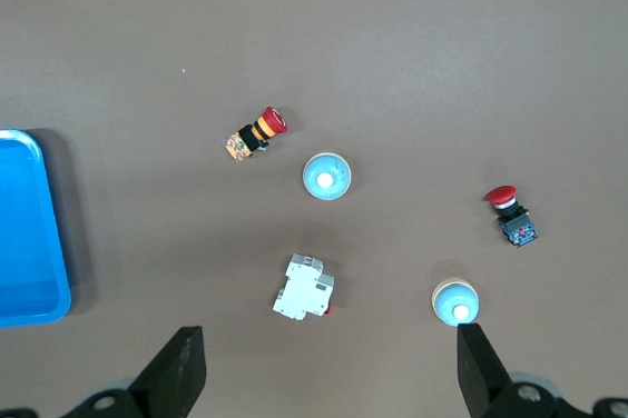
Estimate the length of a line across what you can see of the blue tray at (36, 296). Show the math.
Physical size ~ 24.6 cm
Edges: (35, 142), (35, 322)
Size in the image = 322 - 142 = 180 px
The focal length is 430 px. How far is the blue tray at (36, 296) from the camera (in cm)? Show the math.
Depth = focal length * physical size / size in the image = 430 * 24.6 / 180 = 58.8 cm
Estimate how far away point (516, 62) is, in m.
0.563
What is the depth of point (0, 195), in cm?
57.9
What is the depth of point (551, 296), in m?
0.614
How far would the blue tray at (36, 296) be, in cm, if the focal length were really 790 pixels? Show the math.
Depth = focal length * physical size / size in the image = 790 * 24.6 / 180 = 108.0 cm
